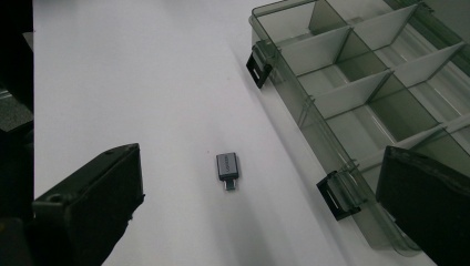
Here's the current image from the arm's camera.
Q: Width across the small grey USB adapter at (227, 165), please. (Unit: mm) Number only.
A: 13
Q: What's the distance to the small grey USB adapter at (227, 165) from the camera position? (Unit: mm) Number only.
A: 174
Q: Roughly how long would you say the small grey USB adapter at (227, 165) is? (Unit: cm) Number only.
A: 2.6
